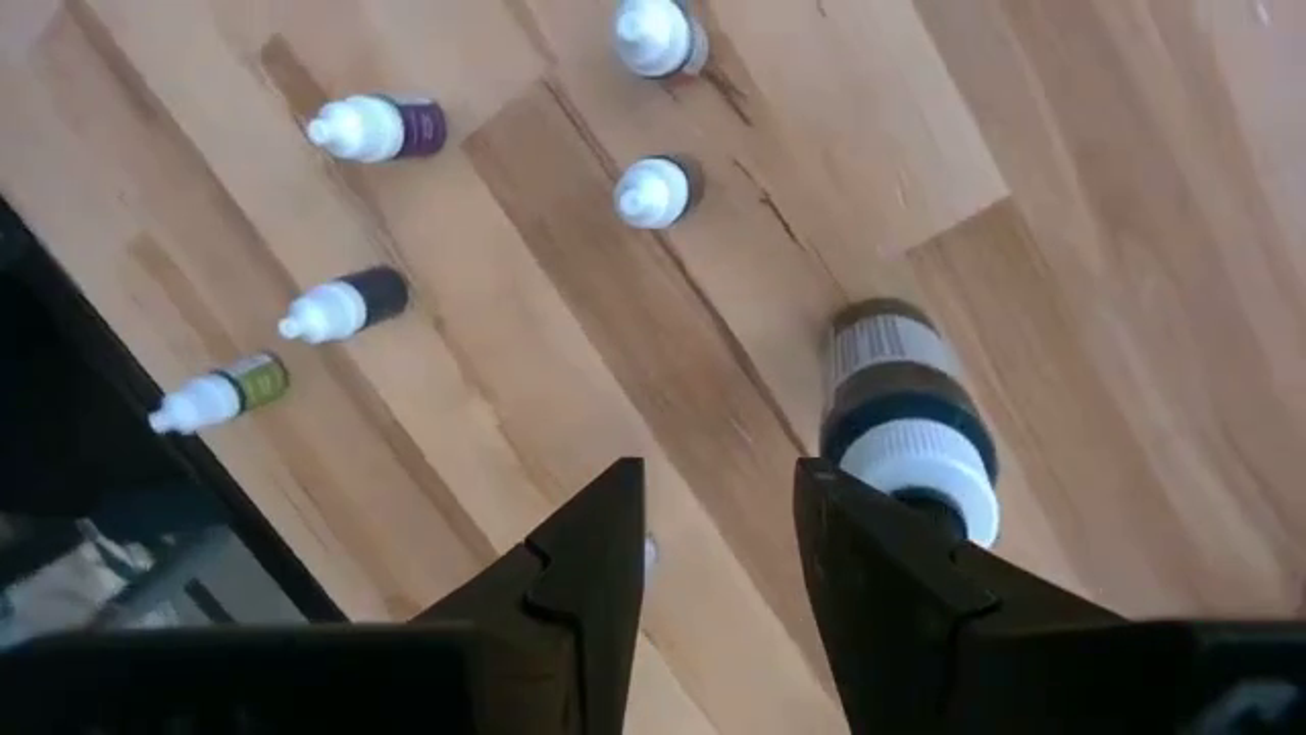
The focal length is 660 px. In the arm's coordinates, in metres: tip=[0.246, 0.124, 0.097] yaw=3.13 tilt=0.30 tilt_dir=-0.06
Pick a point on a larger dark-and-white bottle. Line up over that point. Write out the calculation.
Larger dark-and-white bottle: pixel (911, 417)
Where the gripper would land: (797, 316)
Offset right in the picture ~ 0.030 m
Offset up in the picture ~ 0.003 m
Picture right, in the arm's axes = (cos(yaw), sin(yaw)) = (cos(3.13), sin(3.13)) = (-1.000, 0.012)
Picture up, in the arm's axes = (-sin(yaw), cos(yaw)) = (-0.012, -1.000)
Move = offset right * picture right + offset up * picture up = 0.030 * (-1.000, 0.012) + 0.003 * (-0.012, -1.000) = (-0.030, -0.003) m
Target = tip + move = (0.246, 0.124) + (-0.030, -0.003) = (0.216, 0.121) m
Distance to move = sqrt((-0.030)**2 + (-0.003)**2) = 0.030 m
Lined up already (within 0.02 m)? 0.030 >= 0.02, so no
